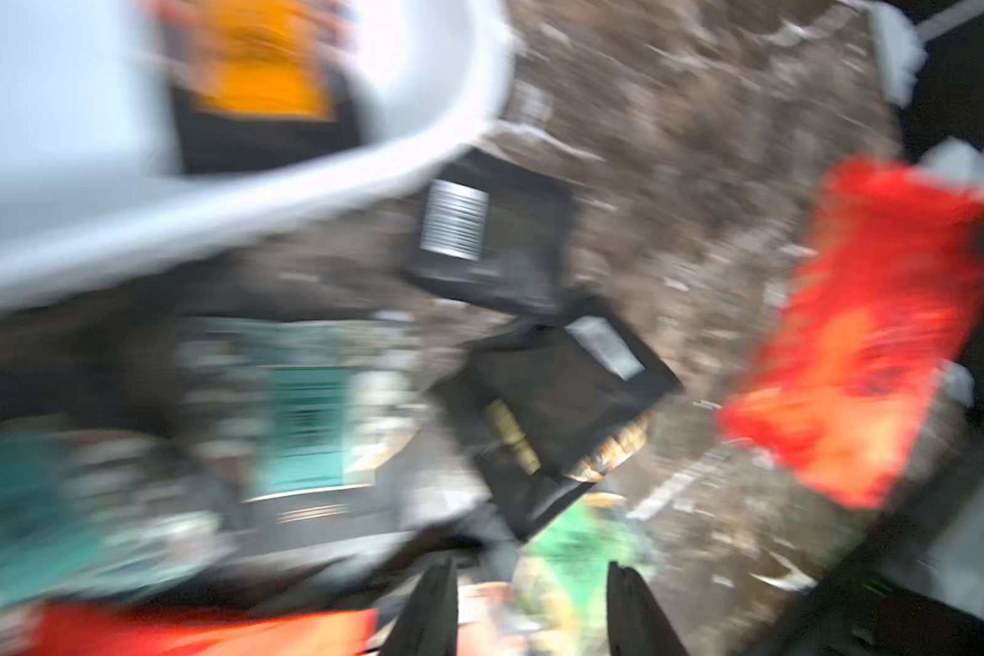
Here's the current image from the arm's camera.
fingertips → the black barcode tea bag at [498, 214] = 6.7 inches
